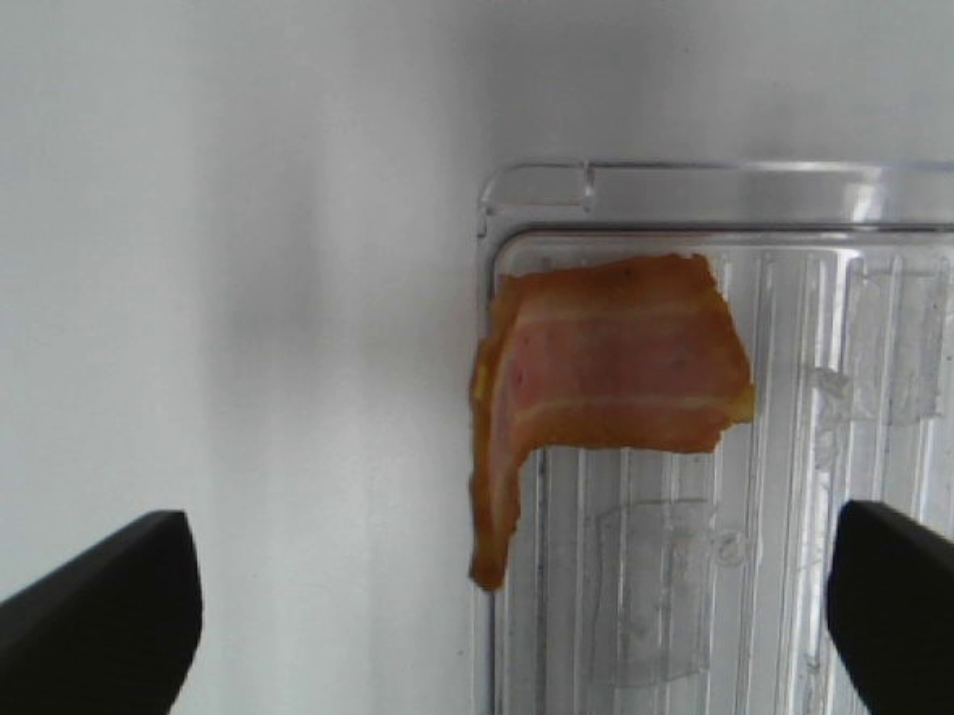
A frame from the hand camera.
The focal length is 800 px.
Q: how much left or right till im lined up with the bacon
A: right: 0.027 m
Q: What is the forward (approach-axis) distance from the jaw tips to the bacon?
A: 0.080 m
